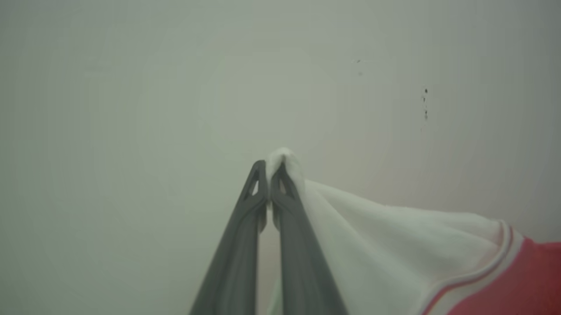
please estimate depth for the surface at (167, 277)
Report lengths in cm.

25.1

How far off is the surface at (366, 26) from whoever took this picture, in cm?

40.2

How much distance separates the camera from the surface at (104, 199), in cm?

25.4

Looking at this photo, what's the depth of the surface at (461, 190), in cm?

26.4

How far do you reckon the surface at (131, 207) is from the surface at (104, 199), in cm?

3.4

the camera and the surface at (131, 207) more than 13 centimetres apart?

Yes

